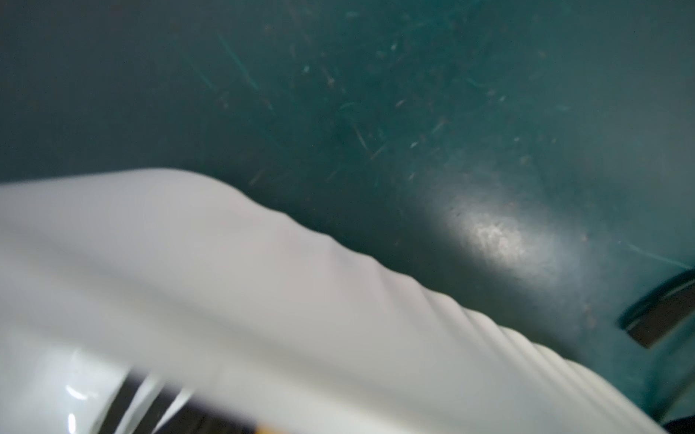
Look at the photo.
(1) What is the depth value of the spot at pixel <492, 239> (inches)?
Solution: 3.5 in
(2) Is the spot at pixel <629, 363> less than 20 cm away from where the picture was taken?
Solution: yes
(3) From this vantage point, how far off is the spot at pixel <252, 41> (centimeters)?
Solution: 6.7 cm
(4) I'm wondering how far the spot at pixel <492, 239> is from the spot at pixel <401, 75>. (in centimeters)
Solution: 6.0 cm
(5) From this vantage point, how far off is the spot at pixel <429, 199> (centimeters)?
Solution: 8.3 cm
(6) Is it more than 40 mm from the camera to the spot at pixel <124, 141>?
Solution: yes
